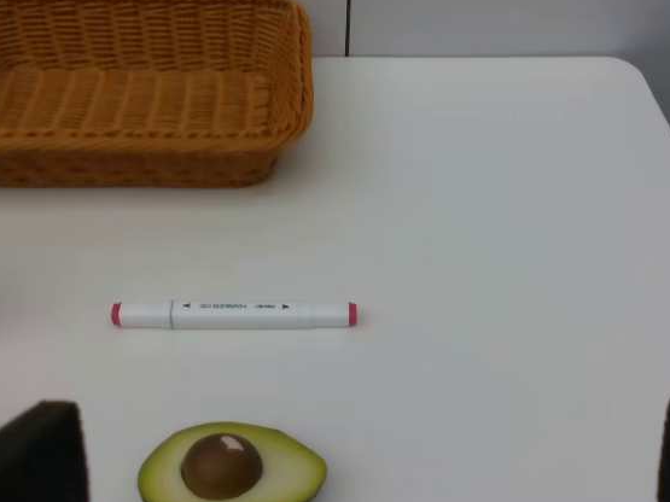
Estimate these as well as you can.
Query: does the marker seen at x=236, y=314 sit closer to the lens than the spot at pixel x=408, y=89 does
Answer yes or no.
Result: yes
Query: From where the camera is, is the spot at pixel x=245, y=465 the more distant one compared to the spot at pixel x=366, y=264? Answer yes or no.
Result: no
Query: Measure the straight-line distance from the marker seen at x=236, y=314 to the spot at pixel x=459, y=275. (Unit: centimeters) Reply in plain English.
Result: The distance is about 15.3 cm.
Query: What's the range from the camera to the spot at pixel x=459, y=275, in centimeters? Reply in plain English.
Result: The spot at pixel x=459, y=275 sits about 49.5 cm away.
Query: Estimate depth: the spot at pixel x=347, y=123. (Unit: centimeters) Reply in plain English.
Result: Roughly 61.2 cm from the viewpoint.
Query: I'm checking: the spot at pixel x=296, y=327 further than 100 cm from the camera? Answer yes or no.
Result: no
Query: Depth of the spot at pixel x=391, y=451 from the viewer, in centimeters? Reply in plain English.
Result: 40.4 cm or so.
Query: How much distance lies between the spot at pixel x=296, y=327 and the spot at pixel x=408, y=89, point to point, in centimeters? Reply in plain English.
Result: Around 28.1 cm.
